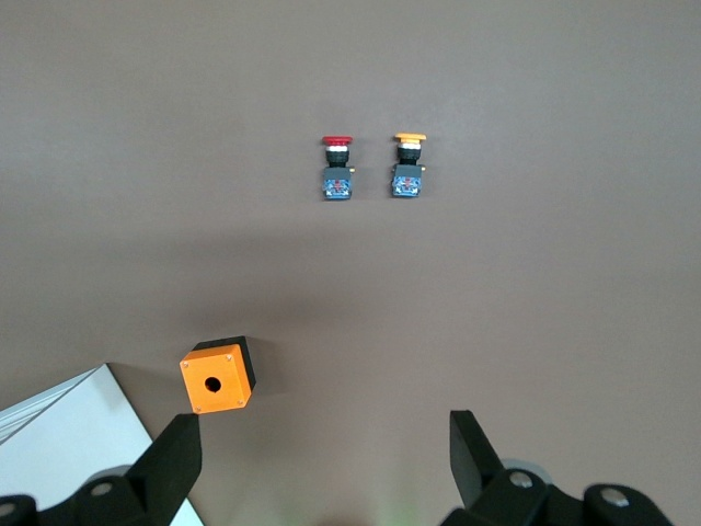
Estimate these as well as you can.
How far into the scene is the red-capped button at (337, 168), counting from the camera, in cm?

52.5 cm or so.

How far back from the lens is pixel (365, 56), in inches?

Looks like 20.5 in.

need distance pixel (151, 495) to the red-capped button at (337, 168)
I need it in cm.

~45.0 cm

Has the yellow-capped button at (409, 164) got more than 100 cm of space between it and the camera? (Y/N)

N

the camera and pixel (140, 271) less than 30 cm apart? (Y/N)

N

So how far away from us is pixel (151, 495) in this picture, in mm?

I'd say 115 mm.

